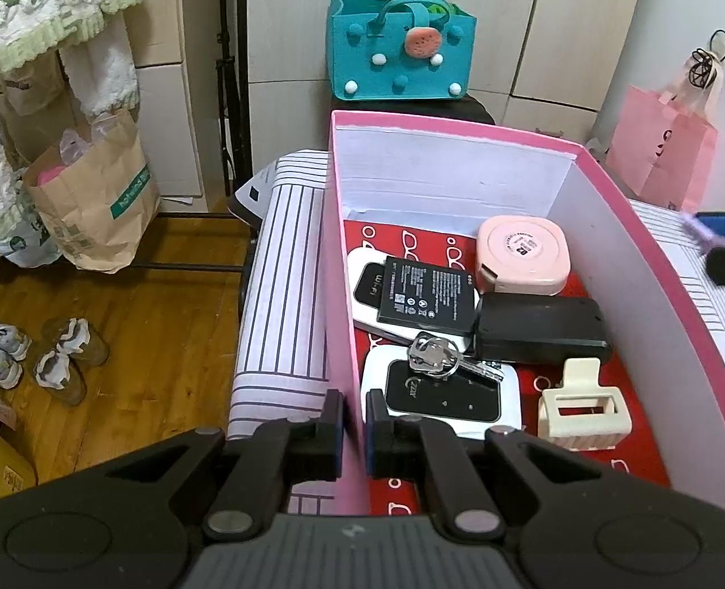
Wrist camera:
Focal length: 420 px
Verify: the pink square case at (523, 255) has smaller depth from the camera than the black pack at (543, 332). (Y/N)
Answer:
N.
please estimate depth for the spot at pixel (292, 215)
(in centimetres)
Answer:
Roughly 35.9 cm from the viewpoint.
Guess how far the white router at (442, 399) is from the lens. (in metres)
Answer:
I'd estimate 0.238 m.
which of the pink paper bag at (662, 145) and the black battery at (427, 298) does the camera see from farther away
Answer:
The pink paper bag.
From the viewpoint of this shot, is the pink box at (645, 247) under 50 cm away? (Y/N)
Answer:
Y.
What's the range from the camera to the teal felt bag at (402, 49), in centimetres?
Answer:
Roughly 74.8 cm.
